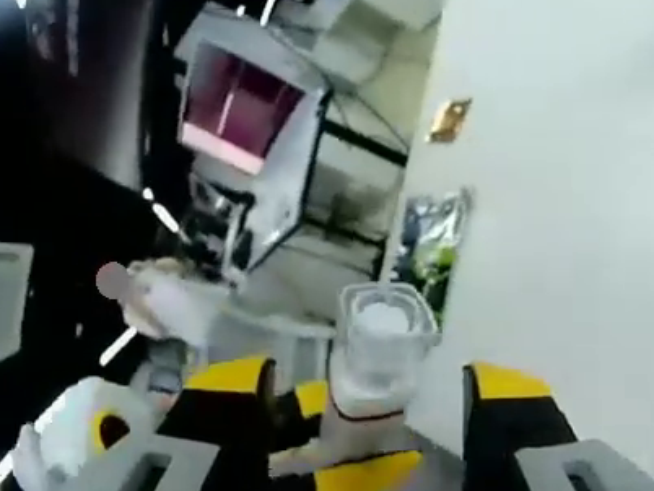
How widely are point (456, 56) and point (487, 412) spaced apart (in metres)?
0.489

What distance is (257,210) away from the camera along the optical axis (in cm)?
74.6

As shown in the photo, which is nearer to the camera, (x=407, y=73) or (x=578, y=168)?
(x=578, y=168)

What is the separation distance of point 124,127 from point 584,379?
31.64 inches

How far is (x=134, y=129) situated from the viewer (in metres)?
0.605

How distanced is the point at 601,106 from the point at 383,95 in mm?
2994

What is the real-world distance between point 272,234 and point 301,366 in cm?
93.5

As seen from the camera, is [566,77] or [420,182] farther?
[420,182]

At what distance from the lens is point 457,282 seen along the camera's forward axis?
0.296 metres

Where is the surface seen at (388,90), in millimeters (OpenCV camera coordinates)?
(524, -1362, 2780)

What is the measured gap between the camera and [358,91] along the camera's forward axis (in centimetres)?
339.0

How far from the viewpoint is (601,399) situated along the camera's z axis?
136 mm

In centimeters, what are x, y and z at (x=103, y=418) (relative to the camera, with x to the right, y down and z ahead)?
(-10.5, 8.3, 12.1)

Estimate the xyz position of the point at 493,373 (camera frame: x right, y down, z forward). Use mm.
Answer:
(51, 42, 95)

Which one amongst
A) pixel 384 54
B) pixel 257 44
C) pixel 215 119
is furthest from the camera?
pixel 384 54

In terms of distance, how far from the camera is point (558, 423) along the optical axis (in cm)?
6.4

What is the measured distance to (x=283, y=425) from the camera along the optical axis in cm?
16.4

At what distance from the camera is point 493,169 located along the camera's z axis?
11.42 inches

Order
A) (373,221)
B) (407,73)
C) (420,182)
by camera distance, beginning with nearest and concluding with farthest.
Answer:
(420,182) → (373,221) → (407,73)

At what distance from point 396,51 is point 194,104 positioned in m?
2.974

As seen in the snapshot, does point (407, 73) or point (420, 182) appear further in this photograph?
point (407, 73)

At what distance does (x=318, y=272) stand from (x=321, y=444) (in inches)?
64.02

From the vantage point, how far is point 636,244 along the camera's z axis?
142 mm
